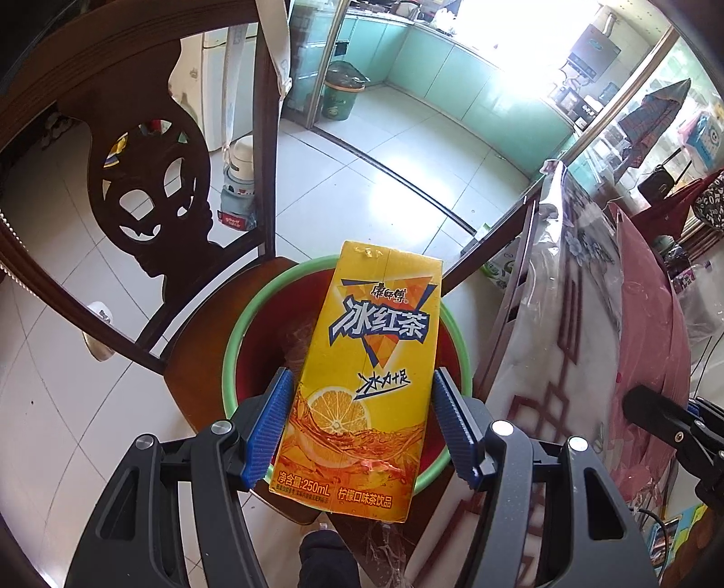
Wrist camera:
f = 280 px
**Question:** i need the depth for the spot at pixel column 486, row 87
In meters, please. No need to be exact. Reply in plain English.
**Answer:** Approximately 1.67 m.

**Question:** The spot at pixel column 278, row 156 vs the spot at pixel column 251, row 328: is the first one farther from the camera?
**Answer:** Yes

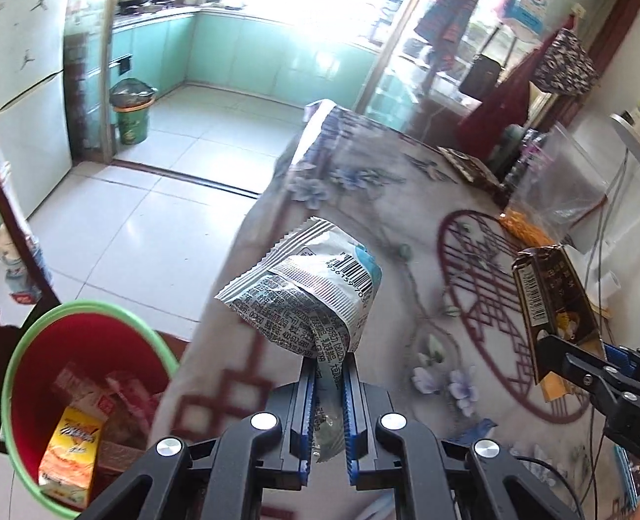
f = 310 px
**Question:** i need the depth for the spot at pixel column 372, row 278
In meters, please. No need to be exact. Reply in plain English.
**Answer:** Approximately 0.13 m.

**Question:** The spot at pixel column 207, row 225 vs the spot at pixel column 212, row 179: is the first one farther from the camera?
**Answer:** No

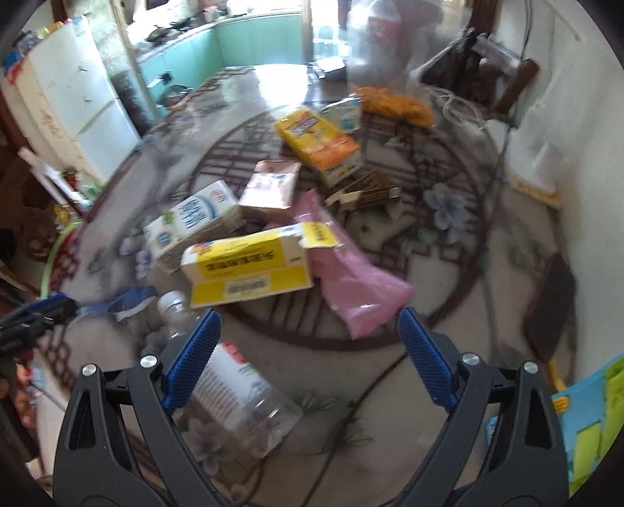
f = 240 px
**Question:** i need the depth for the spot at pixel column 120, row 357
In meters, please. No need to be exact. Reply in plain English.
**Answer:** Approximately 0.19 m.

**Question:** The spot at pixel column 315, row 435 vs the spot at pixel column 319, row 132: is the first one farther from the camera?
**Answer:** No

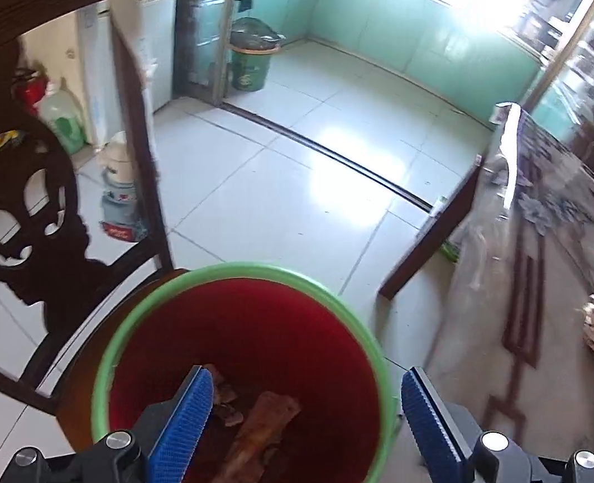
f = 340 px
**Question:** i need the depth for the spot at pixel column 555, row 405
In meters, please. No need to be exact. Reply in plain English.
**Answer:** Approximately 0.19 m.

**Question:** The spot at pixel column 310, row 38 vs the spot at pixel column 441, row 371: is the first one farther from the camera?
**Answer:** Yes

